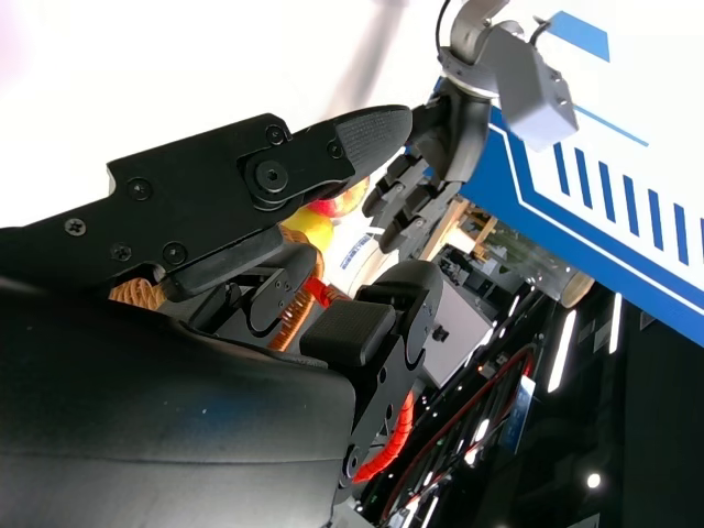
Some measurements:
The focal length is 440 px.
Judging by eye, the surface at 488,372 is 5.40 meters from the camera.
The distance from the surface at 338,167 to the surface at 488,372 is 5.72 meters.
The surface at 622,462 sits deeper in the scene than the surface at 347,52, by 2.68 meters.
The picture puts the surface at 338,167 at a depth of 0.09 meters.
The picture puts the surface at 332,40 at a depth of 0.36 meters.
